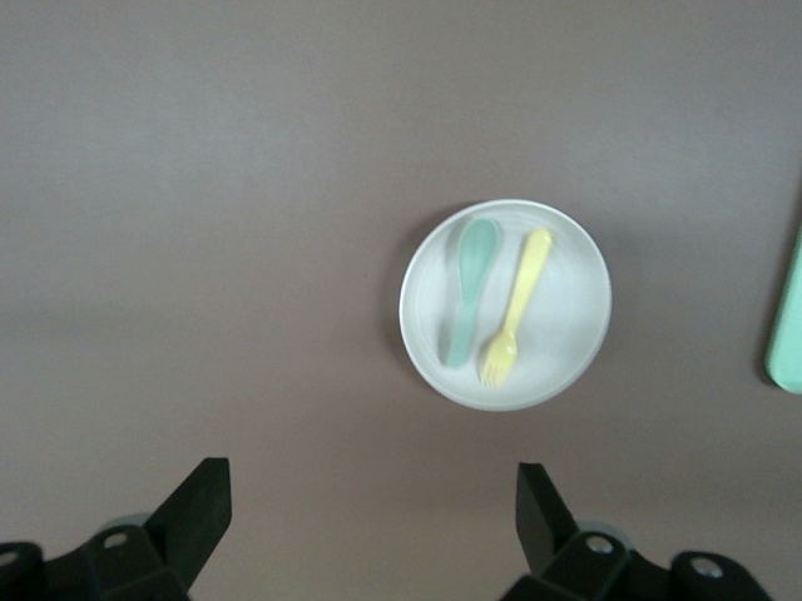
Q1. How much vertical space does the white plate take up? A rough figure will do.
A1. Its top is 15 millimetres up.

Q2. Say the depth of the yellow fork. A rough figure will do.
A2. The depth is 478 millimetres.

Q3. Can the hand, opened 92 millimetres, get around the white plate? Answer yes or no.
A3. no

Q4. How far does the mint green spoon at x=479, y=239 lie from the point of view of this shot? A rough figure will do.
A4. About 448 millimetres from the camera.

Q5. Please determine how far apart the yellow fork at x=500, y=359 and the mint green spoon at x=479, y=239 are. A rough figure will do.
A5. About 121 millimetres, straight-line.

